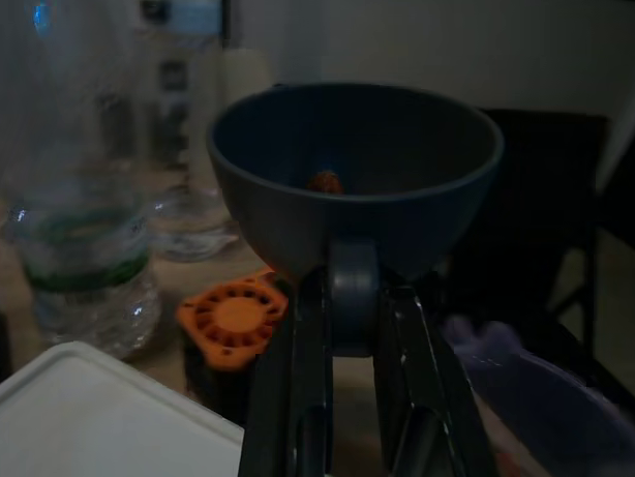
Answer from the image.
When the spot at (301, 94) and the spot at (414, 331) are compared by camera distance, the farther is the spot at (301, 94).
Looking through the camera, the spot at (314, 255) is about 117 mm away.
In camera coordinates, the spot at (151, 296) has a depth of 313 mm.
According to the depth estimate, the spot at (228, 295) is 267 mm from the camera.
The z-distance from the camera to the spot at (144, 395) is 247 mm.
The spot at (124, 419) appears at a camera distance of 236 mm.
